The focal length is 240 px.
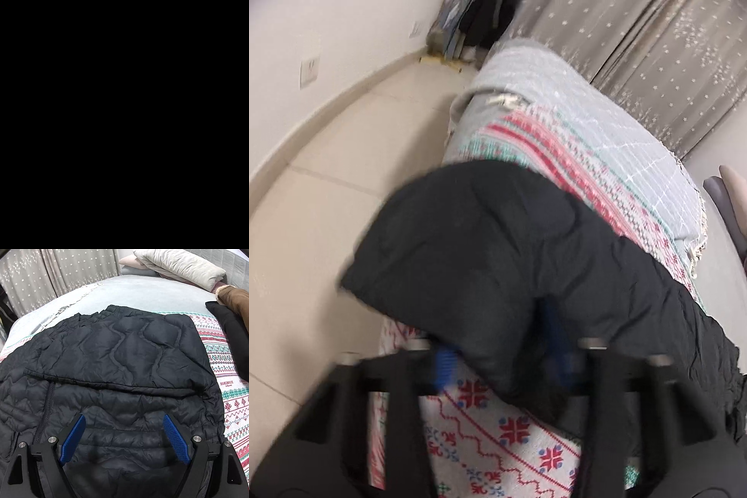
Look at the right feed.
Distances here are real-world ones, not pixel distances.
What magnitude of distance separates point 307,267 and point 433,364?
0.630 meters

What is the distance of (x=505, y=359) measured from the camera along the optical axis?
96 mm

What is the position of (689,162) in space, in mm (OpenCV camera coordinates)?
(1974, -889, 1734)

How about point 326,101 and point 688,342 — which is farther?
point 326,101

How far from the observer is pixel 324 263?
50.1 cm

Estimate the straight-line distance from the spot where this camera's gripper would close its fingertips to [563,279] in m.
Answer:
0.038

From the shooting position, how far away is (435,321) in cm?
9.1

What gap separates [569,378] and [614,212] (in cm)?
20.5

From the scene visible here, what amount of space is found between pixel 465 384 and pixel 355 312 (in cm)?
52.6

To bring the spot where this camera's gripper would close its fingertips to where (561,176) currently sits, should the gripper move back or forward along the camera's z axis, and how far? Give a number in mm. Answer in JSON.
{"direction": "forward", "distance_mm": 82}

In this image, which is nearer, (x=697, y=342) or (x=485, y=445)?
(x=485, y=445)

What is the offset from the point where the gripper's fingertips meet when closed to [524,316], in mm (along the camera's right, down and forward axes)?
(9, -1, -20)

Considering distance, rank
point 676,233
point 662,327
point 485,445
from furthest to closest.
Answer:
point 676,233, point 662,327, point 485,445

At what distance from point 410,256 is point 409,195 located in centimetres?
3.9

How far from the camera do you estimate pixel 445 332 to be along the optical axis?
0.292 ft

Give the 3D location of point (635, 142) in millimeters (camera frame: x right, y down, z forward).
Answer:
(362, -282, 506)

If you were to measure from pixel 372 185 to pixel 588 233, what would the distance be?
70.8cm

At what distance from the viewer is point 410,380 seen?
6.2cm

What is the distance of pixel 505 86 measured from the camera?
11.91 inches

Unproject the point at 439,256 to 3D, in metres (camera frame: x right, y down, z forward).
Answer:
(-0.027, 0.003, 0.108)

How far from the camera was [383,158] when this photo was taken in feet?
2.378

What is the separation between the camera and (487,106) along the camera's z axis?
28.2 centimetres

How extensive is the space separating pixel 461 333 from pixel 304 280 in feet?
2.026

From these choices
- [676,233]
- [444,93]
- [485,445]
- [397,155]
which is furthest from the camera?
[444,93]

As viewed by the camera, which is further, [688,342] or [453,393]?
[688,342]

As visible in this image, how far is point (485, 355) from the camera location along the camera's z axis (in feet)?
0.298

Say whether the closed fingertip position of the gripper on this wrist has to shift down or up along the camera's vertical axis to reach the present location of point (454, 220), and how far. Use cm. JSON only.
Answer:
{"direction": "up", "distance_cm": 4.8}
